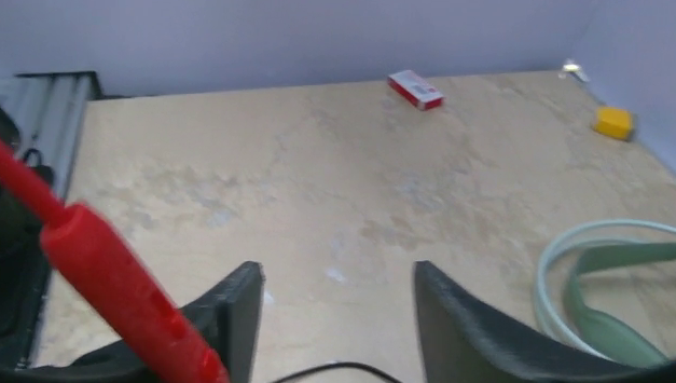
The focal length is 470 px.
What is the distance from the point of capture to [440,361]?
0.11 meters

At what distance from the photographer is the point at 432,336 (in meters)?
0.12

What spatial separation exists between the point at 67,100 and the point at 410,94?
444 mm

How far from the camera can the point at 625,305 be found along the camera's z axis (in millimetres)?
431

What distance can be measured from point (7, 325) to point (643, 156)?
2.357 feet

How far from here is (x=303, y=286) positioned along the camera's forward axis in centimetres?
42.3

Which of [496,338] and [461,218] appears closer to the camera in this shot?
[496,338]

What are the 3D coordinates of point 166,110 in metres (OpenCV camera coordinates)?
(-0.218, -0.102, 0.604)

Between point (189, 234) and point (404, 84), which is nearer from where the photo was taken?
point (189, 234)

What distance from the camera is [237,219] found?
477 mm

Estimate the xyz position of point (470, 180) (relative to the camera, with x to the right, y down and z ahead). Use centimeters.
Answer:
(15.4, -1.2, 54.4)

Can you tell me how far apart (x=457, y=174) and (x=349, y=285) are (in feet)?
0.68

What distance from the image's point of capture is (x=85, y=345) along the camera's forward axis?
36.8cm

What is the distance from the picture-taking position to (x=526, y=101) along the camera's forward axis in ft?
2.22

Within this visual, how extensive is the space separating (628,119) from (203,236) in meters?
0.56

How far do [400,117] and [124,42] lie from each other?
374 mm

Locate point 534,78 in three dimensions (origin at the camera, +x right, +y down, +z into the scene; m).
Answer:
(0.304, -0.174, 0.732)

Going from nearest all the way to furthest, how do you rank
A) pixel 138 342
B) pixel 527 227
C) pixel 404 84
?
pixel 138 342 < pixel 527 227 < pixel 404 84

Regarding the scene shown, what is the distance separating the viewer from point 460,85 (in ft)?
2.29

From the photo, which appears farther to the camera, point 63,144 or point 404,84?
point 404,84

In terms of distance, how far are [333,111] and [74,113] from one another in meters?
0.32

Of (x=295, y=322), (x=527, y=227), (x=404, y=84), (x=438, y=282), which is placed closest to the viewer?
(x=438, y=282)

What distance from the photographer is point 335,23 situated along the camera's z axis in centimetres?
66.5
